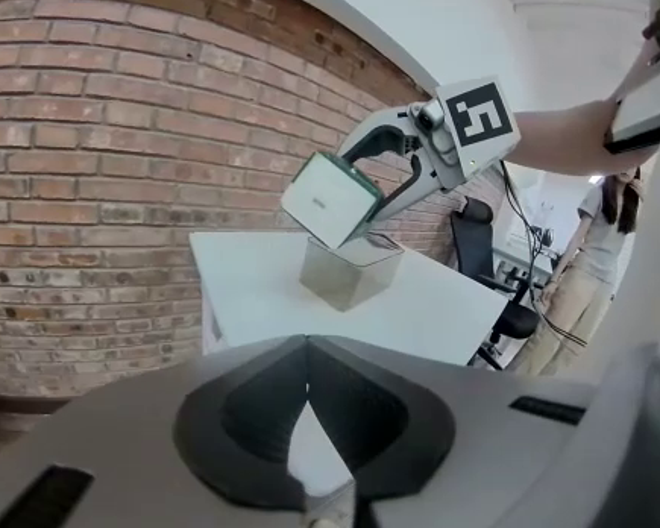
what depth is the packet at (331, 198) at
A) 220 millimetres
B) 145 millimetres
A
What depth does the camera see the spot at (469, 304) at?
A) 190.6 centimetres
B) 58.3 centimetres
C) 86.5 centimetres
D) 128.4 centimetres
B
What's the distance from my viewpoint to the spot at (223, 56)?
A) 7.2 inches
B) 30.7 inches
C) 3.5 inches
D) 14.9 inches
D
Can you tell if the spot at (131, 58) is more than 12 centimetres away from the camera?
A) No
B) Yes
B
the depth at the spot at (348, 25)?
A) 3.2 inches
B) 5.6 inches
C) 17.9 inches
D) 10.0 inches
C
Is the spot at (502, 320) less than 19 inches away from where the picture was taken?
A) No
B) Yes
A
